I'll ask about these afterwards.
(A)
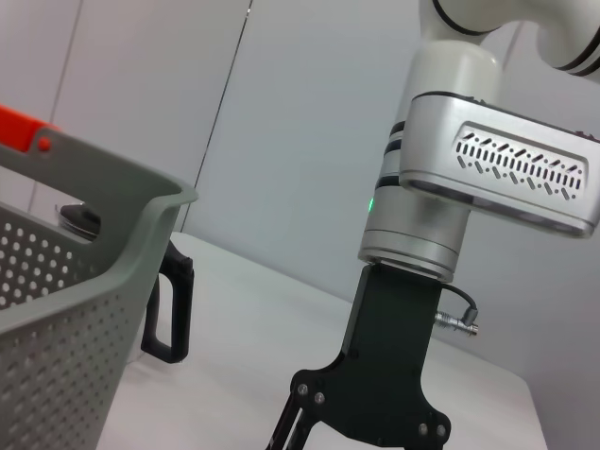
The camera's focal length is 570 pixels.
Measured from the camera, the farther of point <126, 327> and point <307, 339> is point <307, 339>.
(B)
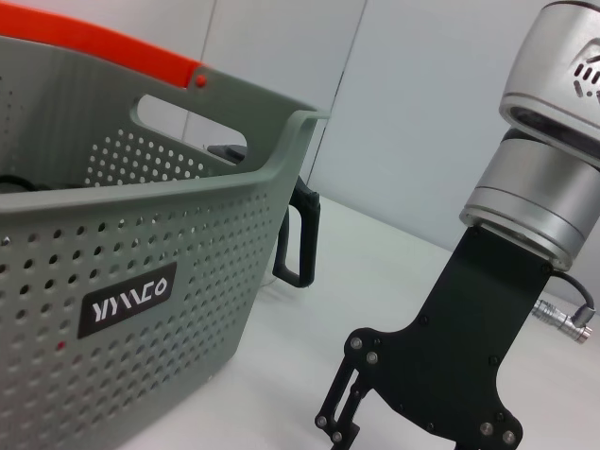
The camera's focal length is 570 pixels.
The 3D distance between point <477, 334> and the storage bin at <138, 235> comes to seventeen centimetres.
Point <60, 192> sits twenty centimetres from the camera.
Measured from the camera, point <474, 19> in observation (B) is eighty-nine centimetres away.
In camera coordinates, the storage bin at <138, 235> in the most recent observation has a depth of twenty-four centimetres.
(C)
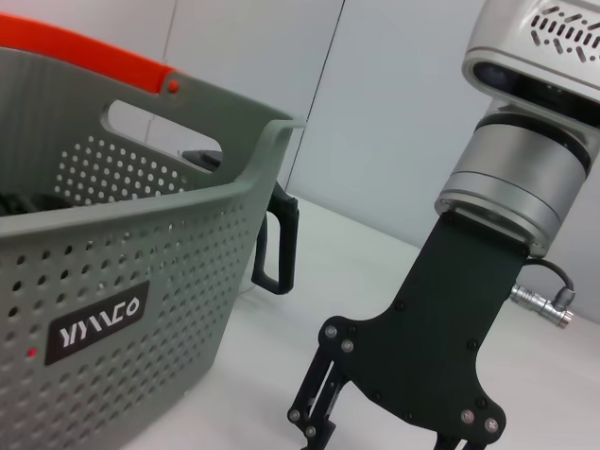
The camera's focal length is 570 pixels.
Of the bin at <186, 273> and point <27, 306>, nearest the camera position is point <27, 306>.
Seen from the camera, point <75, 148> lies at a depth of forty-seven centimetres.
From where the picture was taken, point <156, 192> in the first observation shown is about thirty-six centimetres away.
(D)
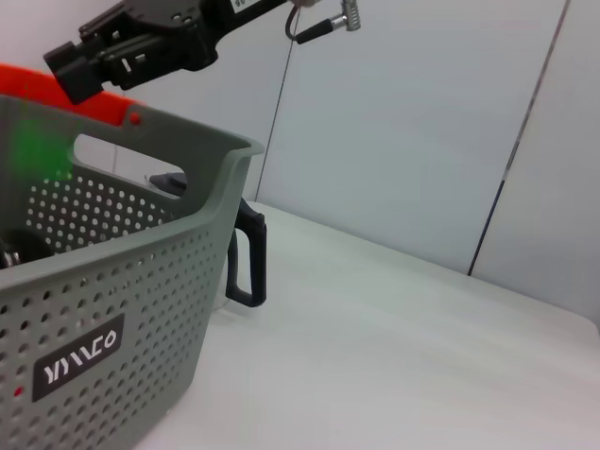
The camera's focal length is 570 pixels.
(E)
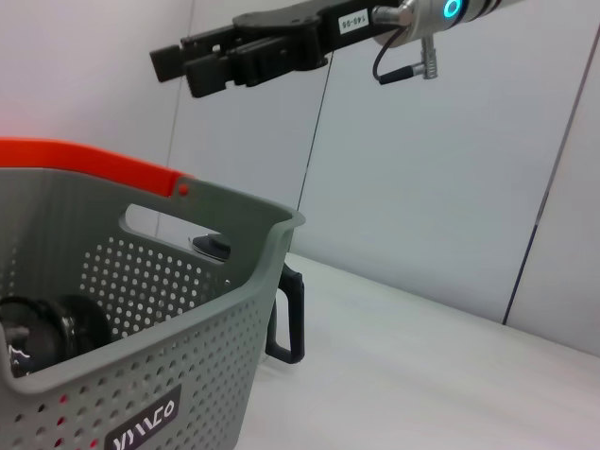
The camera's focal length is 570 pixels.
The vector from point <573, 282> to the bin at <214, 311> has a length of seventy-one centimetres.
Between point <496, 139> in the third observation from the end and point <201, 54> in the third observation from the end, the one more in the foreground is point <496, 139> in the third observation from the end.
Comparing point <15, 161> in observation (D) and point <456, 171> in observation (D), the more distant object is point <456, 171> in observation (D).
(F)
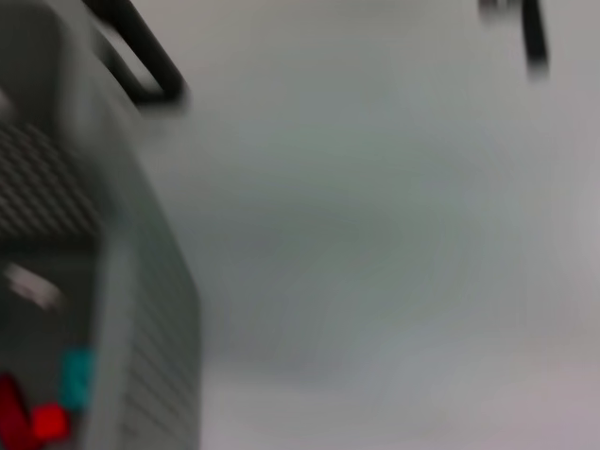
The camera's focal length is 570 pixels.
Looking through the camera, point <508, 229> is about thirty-eight centimetres away.
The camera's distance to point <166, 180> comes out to forty-two centimetres.
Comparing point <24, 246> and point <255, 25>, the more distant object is point <255, 25>.
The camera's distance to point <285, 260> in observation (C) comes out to fifty-four centimetres.
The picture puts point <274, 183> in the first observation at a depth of ninety-four centimetres.
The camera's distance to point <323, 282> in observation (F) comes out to thirty-seven centimetres.
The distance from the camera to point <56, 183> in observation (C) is forty-eight centimetres.
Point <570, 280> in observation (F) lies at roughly thirty-six centimetres from the camera.
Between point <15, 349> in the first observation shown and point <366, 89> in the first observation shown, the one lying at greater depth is point <366, 89> in the first observation shown.
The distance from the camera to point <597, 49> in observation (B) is twenty-five centimetres.
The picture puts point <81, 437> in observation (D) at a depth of twenty-nine centimetres.
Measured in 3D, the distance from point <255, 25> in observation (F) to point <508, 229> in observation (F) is twenty-seven centimetres.
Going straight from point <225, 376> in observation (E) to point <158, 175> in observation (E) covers twenty centimetres.
